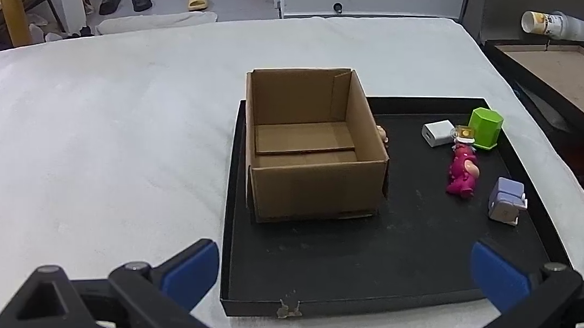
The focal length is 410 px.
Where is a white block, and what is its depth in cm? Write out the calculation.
Location: (437, 133)
Edges: (423, 136), (456, 130)
Size in pixels = sqrt((456 - 423)**2 + (136 - 130)**2) = 34 px
True size ~ 5.2 cm
Depth = focal length * true size / size in pixels = 410 * 5.2 / 34 = 62.7 cm
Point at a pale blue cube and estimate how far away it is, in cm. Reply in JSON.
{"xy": [506, 200], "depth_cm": 49.1}
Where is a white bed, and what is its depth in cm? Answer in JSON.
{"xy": [82, 133], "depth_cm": 58.1}
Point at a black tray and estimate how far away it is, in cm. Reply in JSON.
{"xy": [390, 273], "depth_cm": 44.6}
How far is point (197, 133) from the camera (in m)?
0.601
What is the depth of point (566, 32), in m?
1.002
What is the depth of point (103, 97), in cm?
66.0
